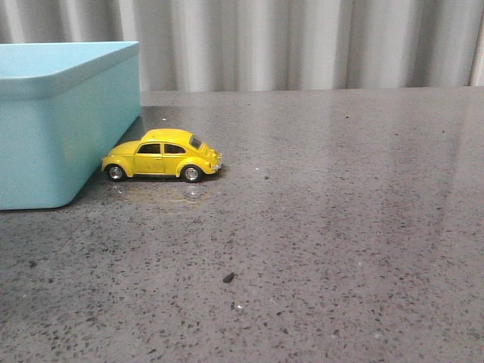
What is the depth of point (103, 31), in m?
0.75
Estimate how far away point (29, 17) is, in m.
0.69
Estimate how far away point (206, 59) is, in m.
0.71
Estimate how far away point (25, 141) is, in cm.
26.0
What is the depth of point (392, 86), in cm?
71.5
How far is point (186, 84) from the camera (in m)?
0.76
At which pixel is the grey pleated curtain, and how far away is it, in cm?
(260, 44), 69.0 cm
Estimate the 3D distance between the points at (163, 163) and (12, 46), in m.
0.37
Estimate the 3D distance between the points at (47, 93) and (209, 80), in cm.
50.2
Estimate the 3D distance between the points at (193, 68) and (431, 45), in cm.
47.7
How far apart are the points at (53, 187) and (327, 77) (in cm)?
56.8
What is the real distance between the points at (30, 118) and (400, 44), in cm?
65.7
